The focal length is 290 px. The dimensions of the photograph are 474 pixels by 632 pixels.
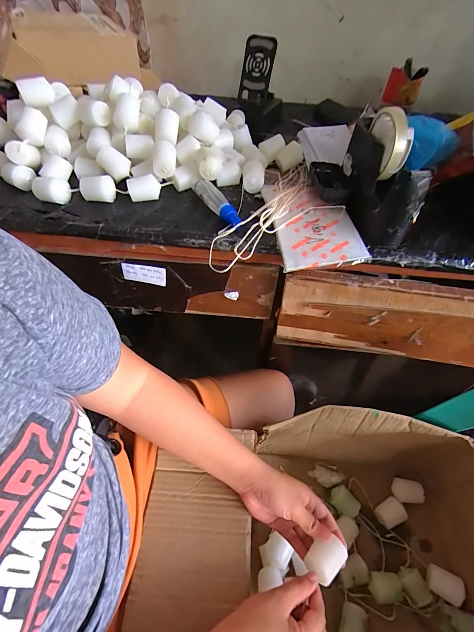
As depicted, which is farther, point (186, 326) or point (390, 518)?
point (186, 326)

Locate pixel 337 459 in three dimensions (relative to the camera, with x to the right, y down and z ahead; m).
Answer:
(0.195, 0.277, 0.559)

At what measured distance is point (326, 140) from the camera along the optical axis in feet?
2.030

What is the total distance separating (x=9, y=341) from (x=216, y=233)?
0.296m

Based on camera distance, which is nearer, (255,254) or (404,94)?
(255,254)

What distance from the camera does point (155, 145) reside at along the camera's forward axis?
0.469 meters

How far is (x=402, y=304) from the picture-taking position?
1.375ft

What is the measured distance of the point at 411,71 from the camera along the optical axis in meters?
0.679

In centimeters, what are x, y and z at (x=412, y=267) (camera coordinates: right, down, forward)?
(25.3, -7.0, 41.7)

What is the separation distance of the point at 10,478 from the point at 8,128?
0.592 meters

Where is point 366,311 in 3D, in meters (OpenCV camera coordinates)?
(0.193, -0.007, 0.433)

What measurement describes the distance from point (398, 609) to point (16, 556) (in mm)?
560

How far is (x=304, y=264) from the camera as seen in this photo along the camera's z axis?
0.395m

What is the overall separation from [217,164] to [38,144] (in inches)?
11.63

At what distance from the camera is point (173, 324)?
1.191 m

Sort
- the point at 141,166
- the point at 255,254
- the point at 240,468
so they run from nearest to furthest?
the point at 240,468 → the point at 255,254 → the point at 141,166

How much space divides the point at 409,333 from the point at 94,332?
0.441m

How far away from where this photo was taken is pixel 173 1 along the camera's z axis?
2.245 feet

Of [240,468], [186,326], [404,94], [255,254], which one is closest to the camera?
[240,468]

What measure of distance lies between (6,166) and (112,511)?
53.7cm

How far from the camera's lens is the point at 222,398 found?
503mm

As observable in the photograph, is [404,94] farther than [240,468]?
Yes

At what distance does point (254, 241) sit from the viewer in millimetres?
413
